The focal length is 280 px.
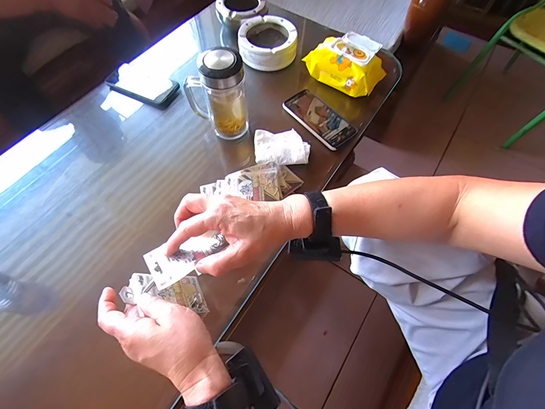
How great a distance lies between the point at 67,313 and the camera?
441mm

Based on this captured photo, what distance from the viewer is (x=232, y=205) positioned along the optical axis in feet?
1.033

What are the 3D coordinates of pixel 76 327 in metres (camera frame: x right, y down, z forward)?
(-0.305, 0.192, 0.432)

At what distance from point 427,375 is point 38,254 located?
2.226 feet

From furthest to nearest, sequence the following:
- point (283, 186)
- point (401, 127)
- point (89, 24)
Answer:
point (401, 127)
point (89, 24)
point (283, 186)

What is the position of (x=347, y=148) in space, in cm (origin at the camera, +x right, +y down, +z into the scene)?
(15.5, -11.4, 56.9)

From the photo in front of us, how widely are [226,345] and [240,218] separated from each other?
52.4cm

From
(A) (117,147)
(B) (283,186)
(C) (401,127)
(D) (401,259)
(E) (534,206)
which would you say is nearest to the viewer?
(E) (534,206)

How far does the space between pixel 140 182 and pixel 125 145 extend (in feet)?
0.335

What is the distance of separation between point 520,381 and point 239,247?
26.7 centimetres

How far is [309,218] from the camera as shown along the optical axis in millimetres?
323

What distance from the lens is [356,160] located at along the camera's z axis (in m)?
1.061

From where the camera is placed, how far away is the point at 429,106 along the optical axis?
1.355 m

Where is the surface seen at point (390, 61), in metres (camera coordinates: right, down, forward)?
(0.288, -0.349, 0.673)

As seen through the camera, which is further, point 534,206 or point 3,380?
point 3,380

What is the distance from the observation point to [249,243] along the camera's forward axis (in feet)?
0.992

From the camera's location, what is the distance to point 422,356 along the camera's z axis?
442 millimetres

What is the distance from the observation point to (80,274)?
46.3 cm

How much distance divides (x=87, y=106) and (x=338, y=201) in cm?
62.5

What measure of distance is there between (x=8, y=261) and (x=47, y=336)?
0.500 ft

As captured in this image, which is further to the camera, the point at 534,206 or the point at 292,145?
the point at 292,145

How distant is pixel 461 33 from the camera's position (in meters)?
1.421

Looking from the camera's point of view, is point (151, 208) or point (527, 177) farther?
point (527, 177)
